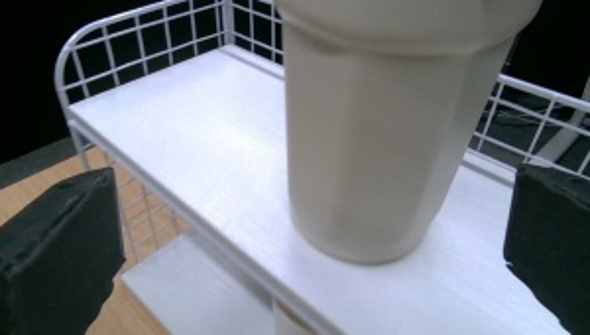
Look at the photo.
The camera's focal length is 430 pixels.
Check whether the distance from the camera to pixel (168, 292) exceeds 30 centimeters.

yes

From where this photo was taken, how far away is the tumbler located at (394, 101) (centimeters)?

The camera is 14.2 centimeters from the tumbler located at (394, 101).

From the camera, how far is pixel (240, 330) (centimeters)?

Pixel (240, 330) sits about 36.8 centimeters away.

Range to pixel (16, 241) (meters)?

Roughly 0.061 meters.

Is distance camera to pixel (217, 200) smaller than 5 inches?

no

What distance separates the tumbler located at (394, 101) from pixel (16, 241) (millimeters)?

Around 115 millimeters.

